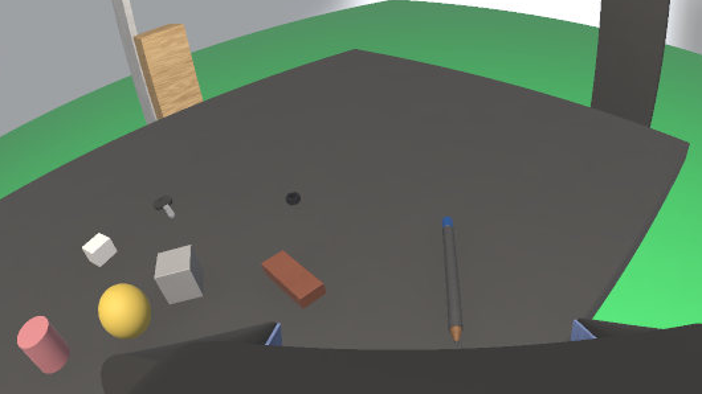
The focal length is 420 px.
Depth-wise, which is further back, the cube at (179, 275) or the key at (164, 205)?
key

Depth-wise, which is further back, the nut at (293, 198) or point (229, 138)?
point (229, 138)

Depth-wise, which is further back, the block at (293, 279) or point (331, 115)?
point (331, 115)

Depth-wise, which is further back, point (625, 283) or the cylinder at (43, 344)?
point (625, 283)

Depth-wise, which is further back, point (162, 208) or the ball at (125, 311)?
point (162, 208)

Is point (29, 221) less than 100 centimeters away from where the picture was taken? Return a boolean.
true

